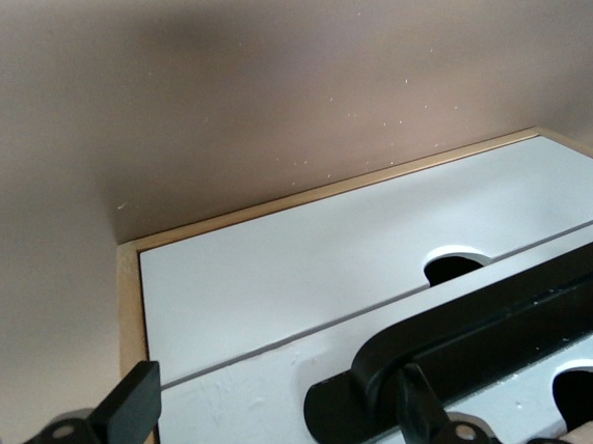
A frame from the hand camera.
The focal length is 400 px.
Work out whether the surface at (289, 43) or the surface at (389, 199) is the more distant one.
A. the surface at (289, 43)
B. the surface at (389, 199)
Answer:
B
What's the camera depth reading for the white panel at (314, 267)?
A. 112.9 centimeters
B. 24.4 centimeters
C. 52.5 centimeters
Answer:
B
Please give distance of the surface at (5, 262) from the white panel at (314, 267).
A. 8.2 centimeters
B. 3.7 centimeters
C. 18.0 centimeters
D. 1.7 centimeters
Answer:
C
Any idea how far the surface at (32, 281) is from the surface at (352, 136)?
A. 22.4 centimeters
B. 33.7 centimeters
C. 50.6 centimeters
D. 76.0 centimeters
Answer:
A
How far is the surface at (289, 43) from the surface at (367, 60)?
A. 23.4 centimeters
B. 48.7 centimeters
C. 11.2 centimeters
D. 5.4 centimeters
Answer:
D
how far the surface at (117, 255) from the surface at (389, 199)
A. 18.9 centimeters
B. 12.4 centimeters
C. 8.1 centimeters
Answer:
A
